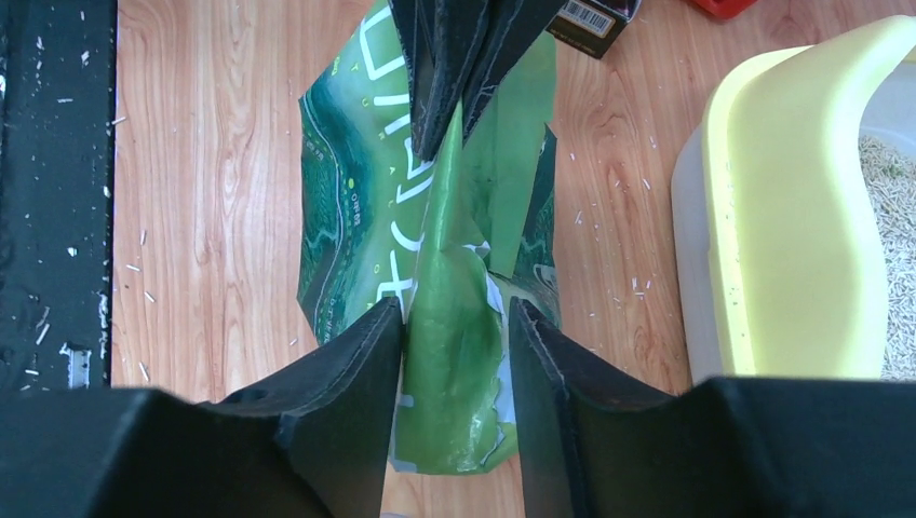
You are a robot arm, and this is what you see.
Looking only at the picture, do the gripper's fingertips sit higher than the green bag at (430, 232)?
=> No.
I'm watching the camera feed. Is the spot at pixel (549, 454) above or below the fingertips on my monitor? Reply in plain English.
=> In the picture, the spot at pixel (549, 454) is below the fingertips.
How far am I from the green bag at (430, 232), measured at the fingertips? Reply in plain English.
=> Straight-line range from the fingertips to the green bag at (430, 232): 0.029 m.
